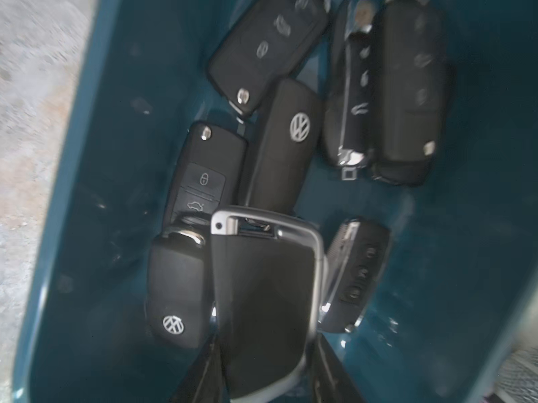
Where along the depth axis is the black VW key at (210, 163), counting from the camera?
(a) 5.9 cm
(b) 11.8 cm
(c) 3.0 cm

b

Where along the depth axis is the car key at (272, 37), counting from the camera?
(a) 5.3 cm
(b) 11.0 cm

b

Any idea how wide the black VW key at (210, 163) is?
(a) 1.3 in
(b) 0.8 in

a

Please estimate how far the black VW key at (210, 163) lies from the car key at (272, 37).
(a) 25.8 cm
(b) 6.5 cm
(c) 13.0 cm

b

